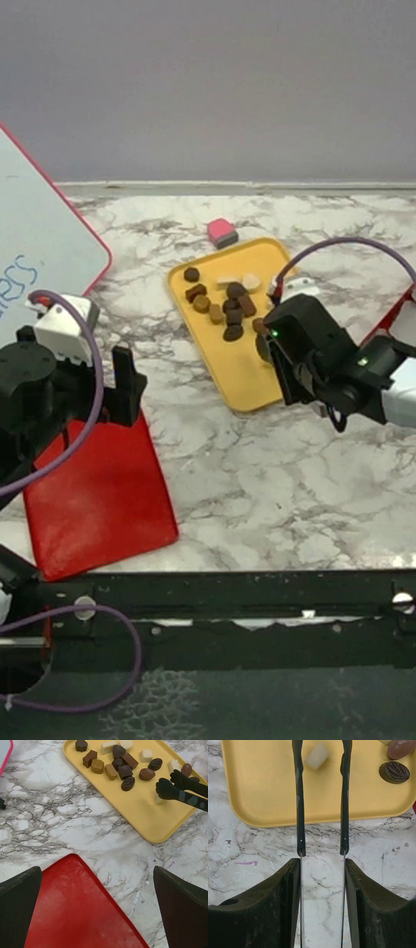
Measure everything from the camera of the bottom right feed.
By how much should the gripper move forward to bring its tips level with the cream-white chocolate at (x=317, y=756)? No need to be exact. 12cm
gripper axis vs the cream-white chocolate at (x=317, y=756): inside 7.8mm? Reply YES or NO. NO
